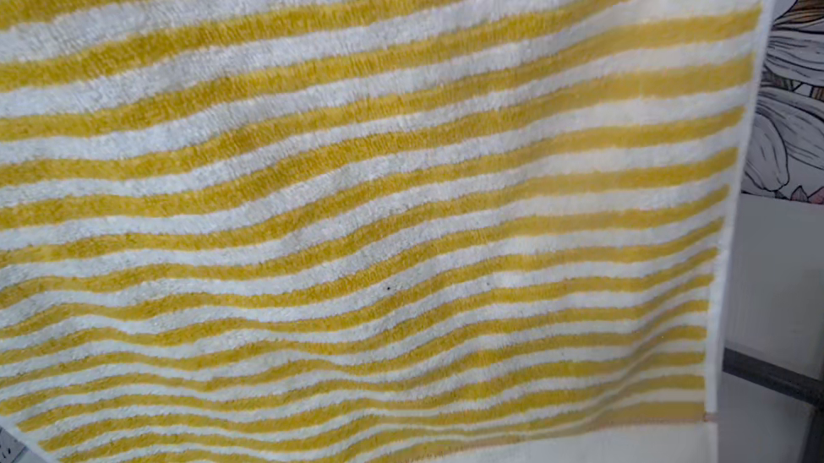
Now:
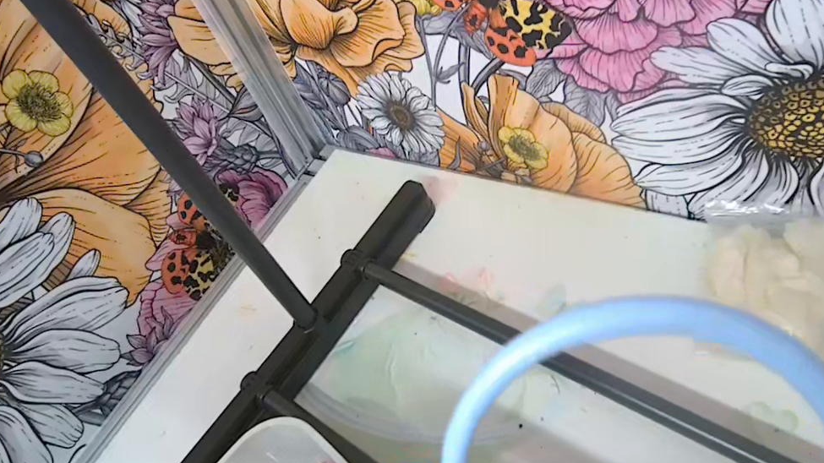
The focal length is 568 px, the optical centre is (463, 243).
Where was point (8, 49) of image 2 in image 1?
hidden
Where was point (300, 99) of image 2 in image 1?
hidden
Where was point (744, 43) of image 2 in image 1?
hidden
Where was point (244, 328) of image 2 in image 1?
hidden
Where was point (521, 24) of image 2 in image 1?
hidden
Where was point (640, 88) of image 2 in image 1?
hidden
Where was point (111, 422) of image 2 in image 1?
hidden
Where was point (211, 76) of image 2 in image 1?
hidden
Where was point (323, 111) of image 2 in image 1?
hidden
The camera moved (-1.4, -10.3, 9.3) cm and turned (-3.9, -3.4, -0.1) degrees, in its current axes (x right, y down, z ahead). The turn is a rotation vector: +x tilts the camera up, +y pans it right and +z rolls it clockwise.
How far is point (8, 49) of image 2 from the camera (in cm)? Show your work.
Same point in image 1: hidden, so can't triangulate
Estimated depth ~ 52.2 cm
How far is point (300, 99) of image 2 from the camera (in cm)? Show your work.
Same point in image 1: hidden, so can't triangulate
Estimated depth ~ 78.5 cm
